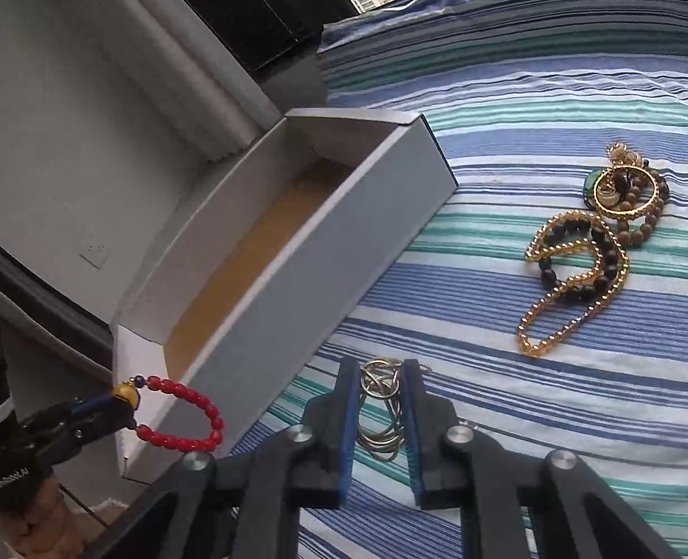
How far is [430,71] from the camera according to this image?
1.581ft

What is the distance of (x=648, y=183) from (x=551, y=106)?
15.8 cm

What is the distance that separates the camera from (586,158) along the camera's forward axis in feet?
0.796

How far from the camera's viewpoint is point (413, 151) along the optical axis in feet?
0.900

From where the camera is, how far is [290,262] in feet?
0.878

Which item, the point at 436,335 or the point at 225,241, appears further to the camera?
the point at 225,241

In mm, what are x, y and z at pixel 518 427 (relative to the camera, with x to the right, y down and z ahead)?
(111, 97, 185)

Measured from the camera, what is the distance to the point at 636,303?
17.1 centimetres

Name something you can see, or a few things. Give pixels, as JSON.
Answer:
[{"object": "thin silver chain", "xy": [379, 415]}, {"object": "red bead bracelet", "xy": [182, 418]}]

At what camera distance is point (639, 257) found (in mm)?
181

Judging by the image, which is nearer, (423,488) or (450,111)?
(423,488)

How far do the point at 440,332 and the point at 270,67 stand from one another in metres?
0.838

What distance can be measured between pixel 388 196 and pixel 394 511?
0.249 metres

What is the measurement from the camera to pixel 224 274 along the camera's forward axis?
1.566 feet

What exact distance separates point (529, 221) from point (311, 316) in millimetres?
205

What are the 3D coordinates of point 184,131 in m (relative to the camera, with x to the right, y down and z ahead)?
(-0.482, -0.427, 0.862)

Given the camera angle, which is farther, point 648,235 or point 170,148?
point 170,148

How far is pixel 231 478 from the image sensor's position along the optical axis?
69mm
